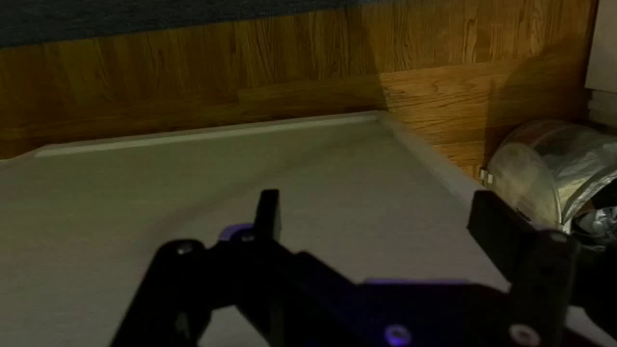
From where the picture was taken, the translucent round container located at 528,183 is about 120.6 centimeters away.
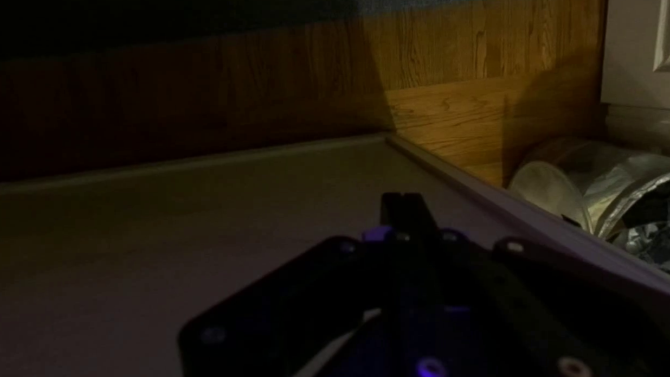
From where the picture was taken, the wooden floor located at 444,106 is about 144.1 centimeters away.
